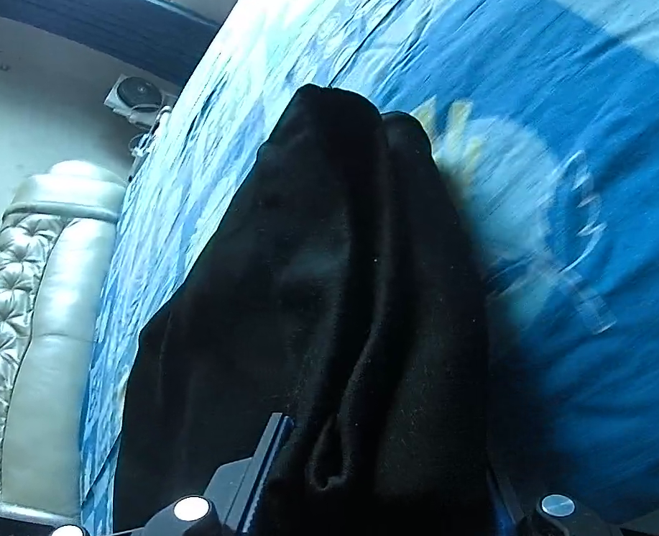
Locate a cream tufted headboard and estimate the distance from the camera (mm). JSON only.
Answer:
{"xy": [11, 334], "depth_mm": 1234}

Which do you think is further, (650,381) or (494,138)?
(494,138)

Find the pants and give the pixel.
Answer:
(312, 298)

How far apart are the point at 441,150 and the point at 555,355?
10.4 cm

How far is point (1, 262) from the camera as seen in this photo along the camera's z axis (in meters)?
1.397

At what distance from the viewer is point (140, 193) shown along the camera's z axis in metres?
1.458

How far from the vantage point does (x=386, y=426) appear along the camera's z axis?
104mm

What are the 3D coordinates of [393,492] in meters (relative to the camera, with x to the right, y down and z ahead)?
(0.014, 0.052, 0.092)

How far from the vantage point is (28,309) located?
4.328ft

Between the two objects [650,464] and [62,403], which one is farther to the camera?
[62,403]

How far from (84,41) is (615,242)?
3300 millimetres

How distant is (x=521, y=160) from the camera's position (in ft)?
0.463

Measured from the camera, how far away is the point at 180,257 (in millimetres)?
536

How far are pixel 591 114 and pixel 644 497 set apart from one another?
0.381ft

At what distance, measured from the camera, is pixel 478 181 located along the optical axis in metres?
0.156

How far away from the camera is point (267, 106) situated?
0.436 metres

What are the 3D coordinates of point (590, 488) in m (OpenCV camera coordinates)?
(0.066, 0.055, 0.087)

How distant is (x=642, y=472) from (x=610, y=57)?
5.20 inches
